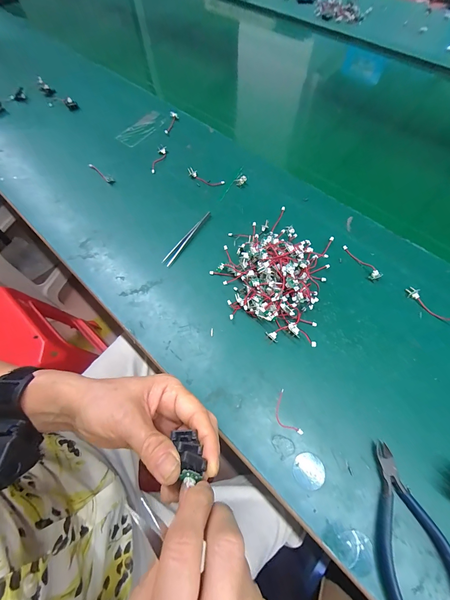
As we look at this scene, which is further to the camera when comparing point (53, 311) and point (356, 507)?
point (53, 311)

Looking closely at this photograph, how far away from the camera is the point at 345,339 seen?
28.8 cm

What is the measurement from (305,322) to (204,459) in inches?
7.16

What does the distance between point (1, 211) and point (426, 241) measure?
1193 millimetres

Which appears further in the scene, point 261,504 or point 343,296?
point 261,504

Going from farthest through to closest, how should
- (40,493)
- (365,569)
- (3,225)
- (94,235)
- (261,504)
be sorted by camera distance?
1. (3,225)
2. (261,504)
3. (94,235)
4. (40,493)
5. (365,569)

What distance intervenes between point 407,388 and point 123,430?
0.28 m

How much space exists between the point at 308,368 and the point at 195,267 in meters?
0.19

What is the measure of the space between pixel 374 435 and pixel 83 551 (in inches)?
12.57

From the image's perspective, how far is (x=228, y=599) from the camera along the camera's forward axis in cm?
11.5

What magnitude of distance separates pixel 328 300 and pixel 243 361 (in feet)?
0.43

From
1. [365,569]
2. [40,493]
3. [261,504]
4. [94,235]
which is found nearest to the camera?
[365,569]

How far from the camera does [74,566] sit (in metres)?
0.24

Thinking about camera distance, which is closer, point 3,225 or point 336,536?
point 336,536

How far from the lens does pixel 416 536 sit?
0.693 ft

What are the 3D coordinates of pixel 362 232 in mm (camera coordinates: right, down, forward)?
(197, -97, 356)

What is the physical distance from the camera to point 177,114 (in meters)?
0.49

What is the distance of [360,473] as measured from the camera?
0.23 m

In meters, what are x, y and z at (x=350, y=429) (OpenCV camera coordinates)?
(0.124, 0.128, 0.244)

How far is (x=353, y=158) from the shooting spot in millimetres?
425

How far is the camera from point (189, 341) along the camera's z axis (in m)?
0.29

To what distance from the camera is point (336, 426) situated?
0.25 meters

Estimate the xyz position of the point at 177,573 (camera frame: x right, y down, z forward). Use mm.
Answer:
(-22, 128, 117)
